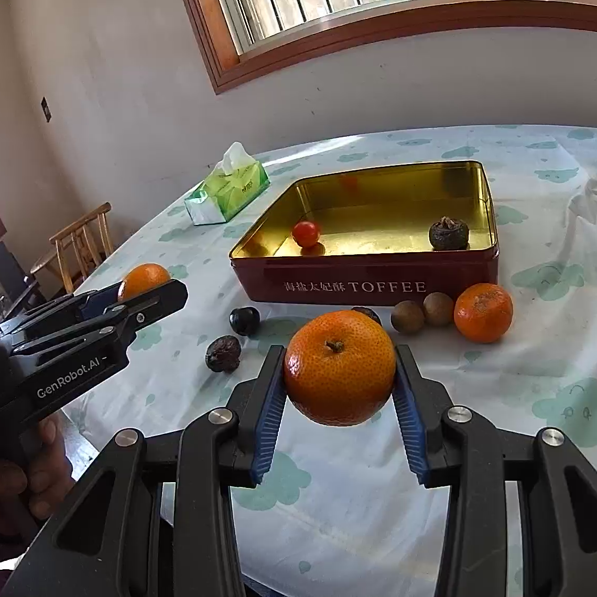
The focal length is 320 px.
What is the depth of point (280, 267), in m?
0.268
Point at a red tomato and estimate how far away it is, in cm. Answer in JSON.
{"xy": [307, 234], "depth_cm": 34.7}
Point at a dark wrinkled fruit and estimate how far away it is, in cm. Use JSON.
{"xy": [223, 354], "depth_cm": 23.2}
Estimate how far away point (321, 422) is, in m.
0.102
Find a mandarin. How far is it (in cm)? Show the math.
Location: (339, 368)
Opposite edges: (283, 368), (394, 368)
Span in the image = 394 - 283 = 111 px
Actual span ~ 3.6 cm
Distance = focal length * actual span / span in the image = 320 * 3.6 / 111 = 10.4 cm
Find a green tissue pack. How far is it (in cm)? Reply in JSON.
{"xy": [237, 179], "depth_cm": 51.2}
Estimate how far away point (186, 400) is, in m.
0.230
